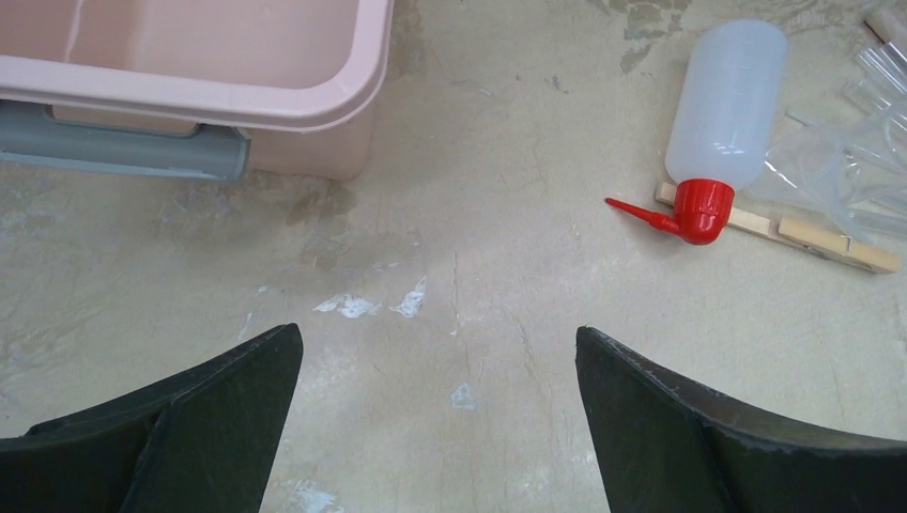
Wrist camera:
Which way, right or left, should the robot turn its wrist to bring the squeeze bottle at [728, 96] to the middle of the picture? right
Suppose the picture is drawn on a screen starting at its top row. Which shows up first, the squeeze bottle at [728, 96] or the wooden clothespin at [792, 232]? the squeeze bottle
Sliding the squeeze bottle at [728, 96] straight sideways out of the frame, which way is the shorter trip, left or right? right
If the photo were read like a map with north at the top, which of the squeeze bottle at [728, 96] or the wooden clothespin would be further north? the squeeze bottle
